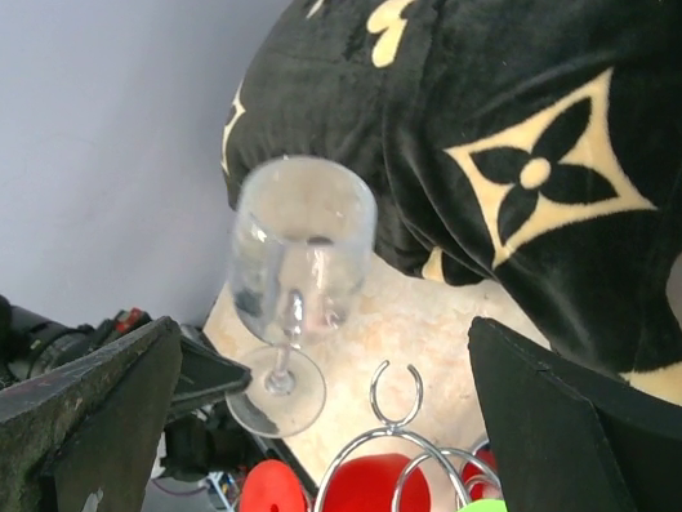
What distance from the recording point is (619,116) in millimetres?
340

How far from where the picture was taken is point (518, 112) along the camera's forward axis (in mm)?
370

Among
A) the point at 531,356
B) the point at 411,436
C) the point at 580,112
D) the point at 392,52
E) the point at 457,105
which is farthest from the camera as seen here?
the point at 392,52

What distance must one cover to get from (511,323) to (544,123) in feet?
0.84

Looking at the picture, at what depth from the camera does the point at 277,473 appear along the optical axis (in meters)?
0.40

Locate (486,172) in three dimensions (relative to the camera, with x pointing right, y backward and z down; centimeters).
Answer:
(11.2, -39.0, -6.5)

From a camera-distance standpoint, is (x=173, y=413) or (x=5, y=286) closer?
(x=173, y=413)

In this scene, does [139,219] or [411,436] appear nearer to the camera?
[411,436]

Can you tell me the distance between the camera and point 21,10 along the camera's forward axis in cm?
64.3

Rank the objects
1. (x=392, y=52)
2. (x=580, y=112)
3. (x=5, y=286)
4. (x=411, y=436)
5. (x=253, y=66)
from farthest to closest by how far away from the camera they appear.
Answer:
(x=5, y=286)
(x=253, y=66)
(x=392, y=52)
(x=580, y=112)
(x=411, y=436)

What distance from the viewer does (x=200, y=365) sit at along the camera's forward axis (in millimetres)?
346

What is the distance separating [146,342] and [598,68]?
0.35m

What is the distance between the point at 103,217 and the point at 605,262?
746mm

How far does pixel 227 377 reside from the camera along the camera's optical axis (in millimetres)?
339

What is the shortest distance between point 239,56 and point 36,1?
11.24 inches

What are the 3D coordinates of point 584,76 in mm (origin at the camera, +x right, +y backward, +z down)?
(169, -347, -124)

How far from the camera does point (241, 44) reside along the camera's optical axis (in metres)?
0.81

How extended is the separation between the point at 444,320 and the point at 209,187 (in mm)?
501

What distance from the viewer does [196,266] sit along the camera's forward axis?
957 millimetres

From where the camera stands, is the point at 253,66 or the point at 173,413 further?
the point at 253,66

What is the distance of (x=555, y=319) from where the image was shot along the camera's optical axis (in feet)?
1.25

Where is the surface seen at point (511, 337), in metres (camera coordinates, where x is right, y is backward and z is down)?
(0.041, -0.123, 0.020)

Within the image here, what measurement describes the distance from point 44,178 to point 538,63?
699mm
